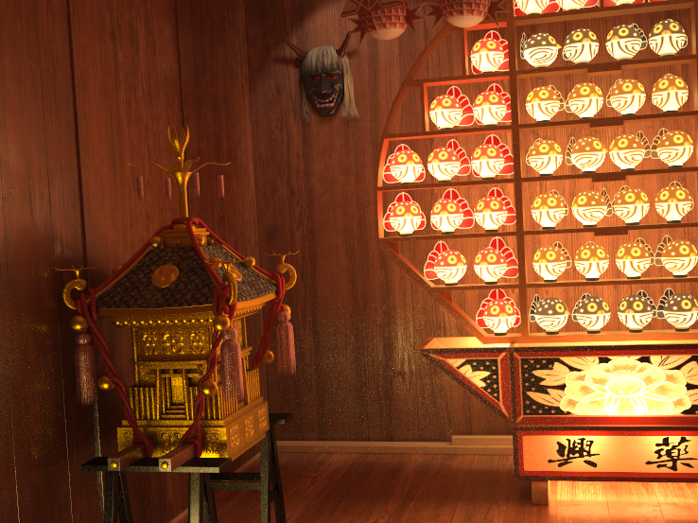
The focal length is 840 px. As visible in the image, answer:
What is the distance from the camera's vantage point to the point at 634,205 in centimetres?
331

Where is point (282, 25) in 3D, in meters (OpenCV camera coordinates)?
(-0.34, -1.21, 4.31)

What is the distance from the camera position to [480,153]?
346 centimetres

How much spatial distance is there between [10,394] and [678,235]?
294cm

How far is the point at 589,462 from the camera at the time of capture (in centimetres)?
330

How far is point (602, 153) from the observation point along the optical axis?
3.36 metres

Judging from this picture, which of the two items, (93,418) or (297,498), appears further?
(297,498)

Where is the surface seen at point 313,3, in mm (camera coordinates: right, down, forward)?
(-179, -1313, 4260)

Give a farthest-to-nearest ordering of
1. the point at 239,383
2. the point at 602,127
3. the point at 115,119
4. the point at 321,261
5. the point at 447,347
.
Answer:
the point at 321,261 → the point at 447,347 → the point at 602,127 → the point at 115,119 → the point at 239,383

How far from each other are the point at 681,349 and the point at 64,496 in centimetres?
228

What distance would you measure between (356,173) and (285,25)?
85 cm

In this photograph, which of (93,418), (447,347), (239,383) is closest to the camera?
(239,383)

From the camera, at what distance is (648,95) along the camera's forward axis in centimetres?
387

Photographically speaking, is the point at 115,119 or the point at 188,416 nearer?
the point at 188,416

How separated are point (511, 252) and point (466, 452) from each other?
3.61 ft

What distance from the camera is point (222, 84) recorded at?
4.03m

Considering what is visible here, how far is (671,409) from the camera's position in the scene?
10.5 ft

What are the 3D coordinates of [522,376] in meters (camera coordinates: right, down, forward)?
(0.70, 0.47, 3.35)

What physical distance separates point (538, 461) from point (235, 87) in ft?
7.52

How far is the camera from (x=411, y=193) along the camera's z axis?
13.7 ft

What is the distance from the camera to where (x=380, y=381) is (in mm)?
4281

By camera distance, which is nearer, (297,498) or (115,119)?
(115,119)

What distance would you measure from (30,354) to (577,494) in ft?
7.13
